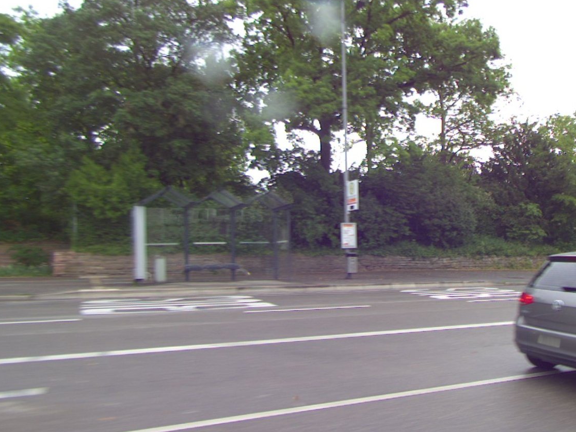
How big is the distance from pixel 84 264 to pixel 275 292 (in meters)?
9.23

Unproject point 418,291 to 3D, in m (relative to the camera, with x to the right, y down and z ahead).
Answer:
(3.90, 2.15, 14.68)

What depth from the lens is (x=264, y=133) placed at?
20.3 meters

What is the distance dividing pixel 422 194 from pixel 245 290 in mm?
15947

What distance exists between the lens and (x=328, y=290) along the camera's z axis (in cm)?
1476

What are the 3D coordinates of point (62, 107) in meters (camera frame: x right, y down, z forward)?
(-8.55, -3.98, 21.38)

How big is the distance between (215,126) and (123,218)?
5.84m

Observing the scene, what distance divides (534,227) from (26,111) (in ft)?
93.1

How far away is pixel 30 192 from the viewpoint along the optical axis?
78.0 ft

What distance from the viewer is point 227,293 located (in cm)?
1413

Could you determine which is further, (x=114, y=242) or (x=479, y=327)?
(x=114, y=242)

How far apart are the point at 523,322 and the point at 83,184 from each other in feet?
60.9

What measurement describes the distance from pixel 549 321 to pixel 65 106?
20980 mm

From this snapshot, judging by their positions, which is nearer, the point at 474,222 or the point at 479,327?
the point at 479,327

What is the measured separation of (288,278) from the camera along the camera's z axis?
55.3 ft

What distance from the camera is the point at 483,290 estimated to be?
4405 mm

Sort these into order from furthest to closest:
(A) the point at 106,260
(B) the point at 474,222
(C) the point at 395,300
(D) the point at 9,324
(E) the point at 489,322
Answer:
(B) the point at 474,222
(A) the point at 106,260
(C) the point at 395,300
(D) the point at 9,324
(E) the point at 489,322

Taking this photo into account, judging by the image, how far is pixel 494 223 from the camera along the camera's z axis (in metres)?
29.4

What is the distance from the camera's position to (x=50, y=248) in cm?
2358

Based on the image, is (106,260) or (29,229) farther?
(29,229)

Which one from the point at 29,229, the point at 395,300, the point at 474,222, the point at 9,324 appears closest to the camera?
the point at 9,324

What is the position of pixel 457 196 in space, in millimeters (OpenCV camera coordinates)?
(8960, -998, 25983)

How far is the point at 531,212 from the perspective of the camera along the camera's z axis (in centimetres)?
2775
